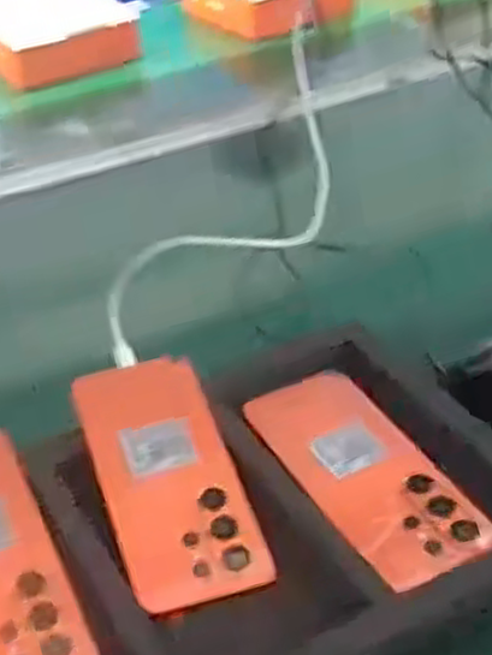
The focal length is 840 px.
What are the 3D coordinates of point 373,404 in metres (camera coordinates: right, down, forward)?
(0.082, 0.053, 0.555)

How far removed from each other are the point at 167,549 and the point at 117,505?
0.136 feet

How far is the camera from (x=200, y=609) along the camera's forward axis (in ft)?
1.403

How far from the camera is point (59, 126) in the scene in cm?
121.4

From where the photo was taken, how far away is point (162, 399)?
0.522m

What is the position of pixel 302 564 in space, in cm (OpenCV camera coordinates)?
(3.1, 13.1, 44.7)

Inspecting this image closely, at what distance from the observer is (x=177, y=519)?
46.4cm

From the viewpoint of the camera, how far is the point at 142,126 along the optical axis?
1.178 metres

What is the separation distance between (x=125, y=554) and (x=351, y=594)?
12.5 centimetres

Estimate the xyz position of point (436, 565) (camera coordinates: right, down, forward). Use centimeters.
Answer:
(10.3, 13.0, 44.7)

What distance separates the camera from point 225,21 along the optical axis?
1379mm

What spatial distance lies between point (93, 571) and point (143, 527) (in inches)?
1.56

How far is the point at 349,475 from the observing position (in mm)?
507

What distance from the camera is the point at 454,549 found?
45.7cm

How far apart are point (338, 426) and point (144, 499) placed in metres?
0.136

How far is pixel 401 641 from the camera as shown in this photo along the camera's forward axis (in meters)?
0.422

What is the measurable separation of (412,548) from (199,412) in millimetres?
151
